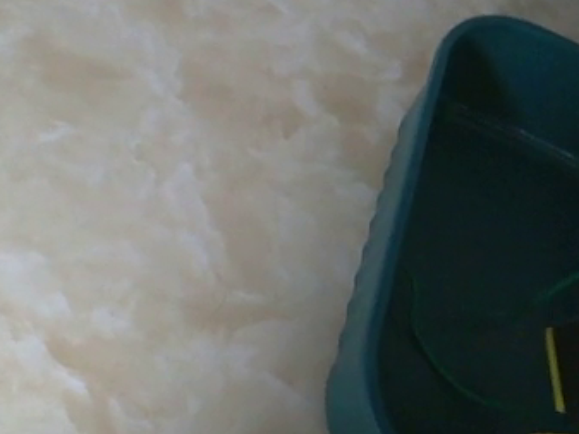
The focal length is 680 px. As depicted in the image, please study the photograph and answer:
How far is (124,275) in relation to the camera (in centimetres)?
28.8

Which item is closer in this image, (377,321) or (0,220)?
(377,321)

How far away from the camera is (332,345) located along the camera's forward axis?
0.309m

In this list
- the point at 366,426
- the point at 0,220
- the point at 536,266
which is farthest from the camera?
the point at 536,266

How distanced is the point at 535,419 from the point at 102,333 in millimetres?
202

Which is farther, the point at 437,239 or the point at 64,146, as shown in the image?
the point at 437,239

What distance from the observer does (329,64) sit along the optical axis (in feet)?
1.268

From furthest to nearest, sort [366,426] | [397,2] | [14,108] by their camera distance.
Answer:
[397,2] > [14,108] > [366,426]

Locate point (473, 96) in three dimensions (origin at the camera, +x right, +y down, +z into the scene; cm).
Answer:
(9.8, -6.5, 38.2)

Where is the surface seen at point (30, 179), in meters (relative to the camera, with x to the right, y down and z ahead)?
(-0.116, -0.017, 0.292)

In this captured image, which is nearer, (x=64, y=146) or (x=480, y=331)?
(x=64, y=146)

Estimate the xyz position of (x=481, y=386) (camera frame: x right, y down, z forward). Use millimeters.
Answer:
(88, 78, 324)

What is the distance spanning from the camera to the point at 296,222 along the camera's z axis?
33.2 centimetres

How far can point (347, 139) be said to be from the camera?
36.6 centimetres

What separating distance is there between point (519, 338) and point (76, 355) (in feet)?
0.694

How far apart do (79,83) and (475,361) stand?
23.1cm

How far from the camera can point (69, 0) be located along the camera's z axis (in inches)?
13.51

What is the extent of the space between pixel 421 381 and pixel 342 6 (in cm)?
22.5

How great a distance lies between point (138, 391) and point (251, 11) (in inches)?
8.84

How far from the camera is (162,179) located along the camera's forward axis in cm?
31.6

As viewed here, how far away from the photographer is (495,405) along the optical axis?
0.322 meters

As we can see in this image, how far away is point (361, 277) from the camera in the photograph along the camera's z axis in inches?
12.13

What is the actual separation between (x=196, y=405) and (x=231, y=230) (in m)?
0.083
